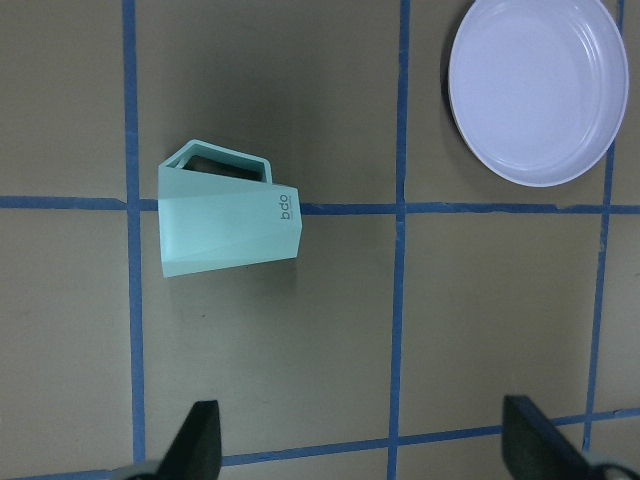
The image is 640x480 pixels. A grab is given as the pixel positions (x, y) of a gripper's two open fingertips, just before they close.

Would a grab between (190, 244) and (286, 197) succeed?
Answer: No

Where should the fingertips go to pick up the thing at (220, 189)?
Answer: [[232, 167], [232, 273]]

